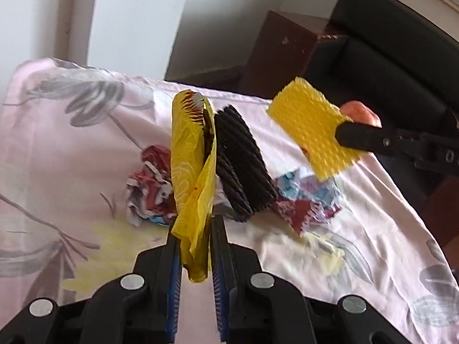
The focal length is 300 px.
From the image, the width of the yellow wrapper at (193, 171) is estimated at 0.018 metres.
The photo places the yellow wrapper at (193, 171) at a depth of 0.124 metres.
